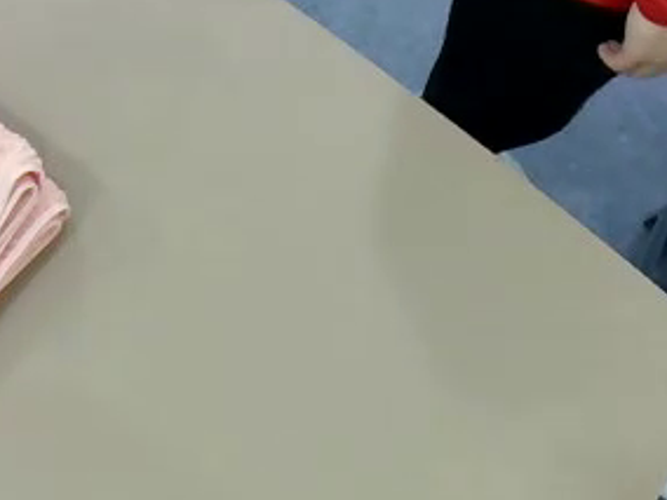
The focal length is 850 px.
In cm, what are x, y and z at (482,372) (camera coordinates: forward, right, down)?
(62.8, 11.2, 9.1)

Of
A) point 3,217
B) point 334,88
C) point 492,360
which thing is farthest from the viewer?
point 334,88

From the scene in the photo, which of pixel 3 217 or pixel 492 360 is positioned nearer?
pixel 3 217

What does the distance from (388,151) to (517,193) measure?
110mm

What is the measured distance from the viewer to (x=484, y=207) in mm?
673

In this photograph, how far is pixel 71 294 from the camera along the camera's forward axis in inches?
24.07

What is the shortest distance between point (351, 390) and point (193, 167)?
0.693 feet

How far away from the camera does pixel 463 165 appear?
68.2 cm

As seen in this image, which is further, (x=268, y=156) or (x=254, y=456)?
(x=268, y=156)

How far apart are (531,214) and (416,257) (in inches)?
4.14

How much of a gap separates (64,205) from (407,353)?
27.7cm

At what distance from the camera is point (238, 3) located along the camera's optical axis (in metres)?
0.711

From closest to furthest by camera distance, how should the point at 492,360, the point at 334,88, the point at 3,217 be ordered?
the point at 3,217 < the point at 492,360 < the point at 334,88

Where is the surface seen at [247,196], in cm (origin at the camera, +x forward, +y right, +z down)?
(65.3, -6.6, -4.2)

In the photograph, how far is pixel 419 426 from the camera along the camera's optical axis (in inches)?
24.00

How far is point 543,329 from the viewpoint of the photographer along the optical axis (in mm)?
646

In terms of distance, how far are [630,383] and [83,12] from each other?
0.549 meters

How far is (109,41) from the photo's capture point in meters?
0.686

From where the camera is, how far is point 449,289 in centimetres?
64.7

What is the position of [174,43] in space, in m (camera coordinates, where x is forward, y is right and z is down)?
(0.691, -0.132, -0.174)

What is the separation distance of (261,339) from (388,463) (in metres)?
0.129

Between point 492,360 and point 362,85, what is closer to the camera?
point 492,360

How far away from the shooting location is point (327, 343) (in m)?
0.622
